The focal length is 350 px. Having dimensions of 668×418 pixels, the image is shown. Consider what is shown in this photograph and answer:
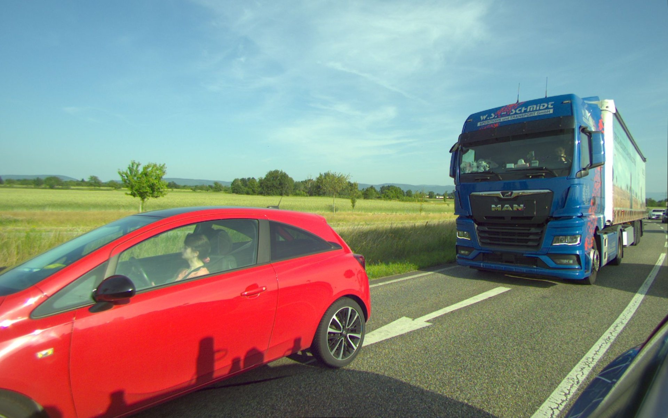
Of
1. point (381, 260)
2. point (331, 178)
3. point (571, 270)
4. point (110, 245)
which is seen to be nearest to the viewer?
point (110, 245)

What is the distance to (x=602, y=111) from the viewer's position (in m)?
8.07

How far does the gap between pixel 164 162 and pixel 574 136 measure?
83.0 ft

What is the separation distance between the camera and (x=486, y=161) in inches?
327

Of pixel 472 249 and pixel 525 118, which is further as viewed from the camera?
pixel 472 249

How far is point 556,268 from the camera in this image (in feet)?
20.8

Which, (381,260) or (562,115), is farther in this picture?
(381,260)

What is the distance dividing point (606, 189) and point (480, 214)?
3266mm

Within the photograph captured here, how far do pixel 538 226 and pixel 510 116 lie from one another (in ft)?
7.38

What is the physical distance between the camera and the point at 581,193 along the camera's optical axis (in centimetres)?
614

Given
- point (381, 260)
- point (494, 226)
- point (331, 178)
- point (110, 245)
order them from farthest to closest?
point (331, 178)
point (381, 260)
point (494, 226)
point (110, 245)

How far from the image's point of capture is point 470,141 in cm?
772

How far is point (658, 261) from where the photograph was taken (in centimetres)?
961

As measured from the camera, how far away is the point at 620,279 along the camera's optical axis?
723 cm

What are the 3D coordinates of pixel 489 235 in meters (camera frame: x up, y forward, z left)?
(-0.61, 7.20, -3.34)

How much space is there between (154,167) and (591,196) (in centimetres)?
2510

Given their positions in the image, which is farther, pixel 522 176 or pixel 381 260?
pixel 381 260

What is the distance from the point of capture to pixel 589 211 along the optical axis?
253 inches

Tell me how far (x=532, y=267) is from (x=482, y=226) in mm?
1196

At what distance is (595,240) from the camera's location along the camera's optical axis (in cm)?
668

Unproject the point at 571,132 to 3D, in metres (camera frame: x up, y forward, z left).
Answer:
(1.45, 7.18, -5.03)

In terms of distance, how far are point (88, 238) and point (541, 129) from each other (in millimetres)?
7354

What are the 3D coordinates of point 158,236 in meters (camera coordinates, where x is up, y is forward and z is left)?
(-0.20, 2.31, 1.14)
